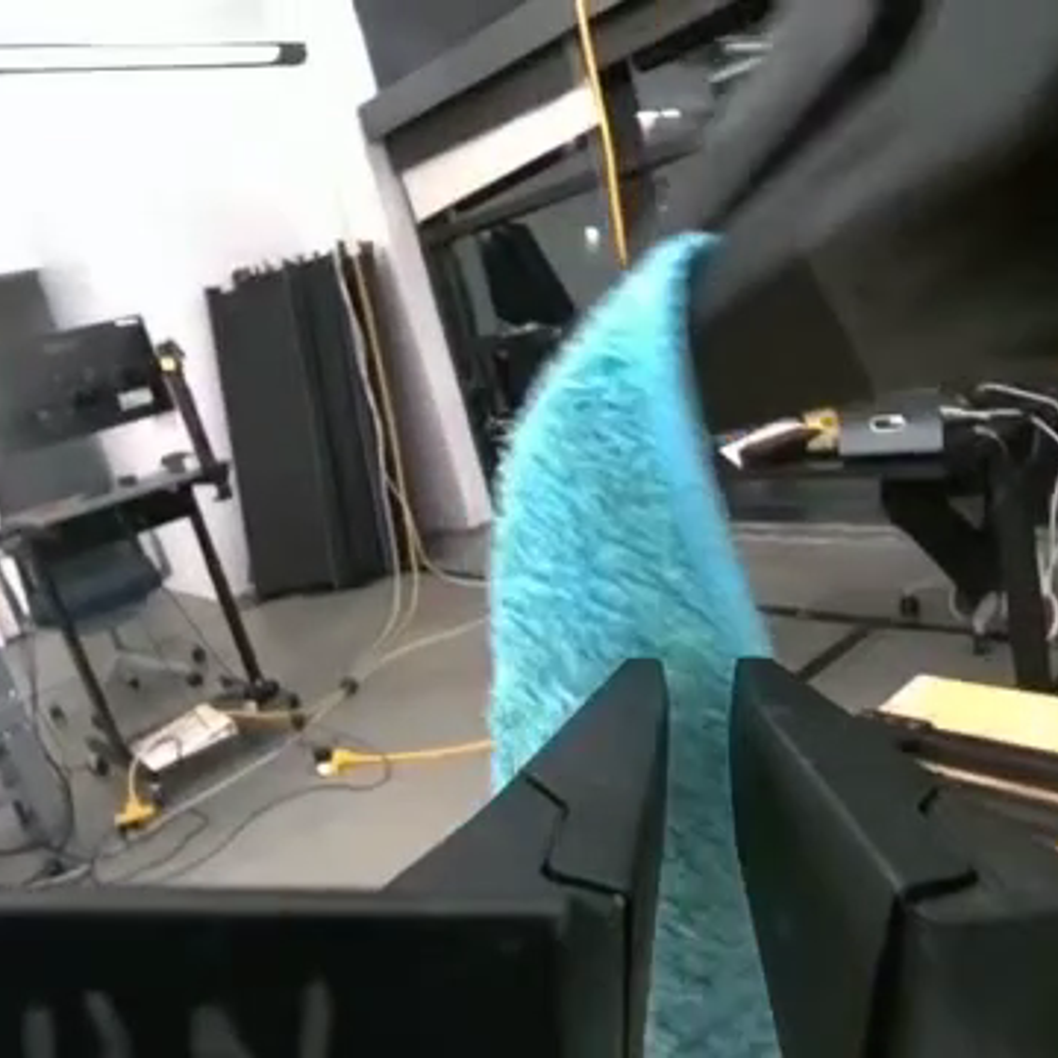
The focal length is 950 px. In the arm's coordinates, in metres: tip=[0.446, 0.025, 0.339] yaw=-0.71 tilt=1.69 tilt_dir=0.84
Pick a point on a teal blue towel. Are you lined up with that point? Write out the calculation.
Teal blue towel: pixel (618, 574)
Going straight down, the gripper lands at: (704, 704)
Error right in the picture ≈ -0.007 m
Error up in the picture ≈ 0.001 m
Picture right, in the arm's axes = (cos(yaw), sin(yaw)) = (cos(-0.71), sin(-0.71)) = (0.758, -0.652)
Picture up, in the arm's axes = (-sin(yaw), cos(yaw)) = (0.652, 0.758)
Move = error right × picture right + error up × picture up = -0.007 × (0.758, -0.652) + 0.001 × (0.652, 0.758) = (-0.005, 0.005) m
Target = tip + move = (0.446, 0.025) + (-0.005, 0.005) = (0.441, 0.030) m
Length of the move = √((-0.005)² + 0.005²) = 0.007 m
Lined up (within 0.02 m)? 0.007 < 0.02, so yes
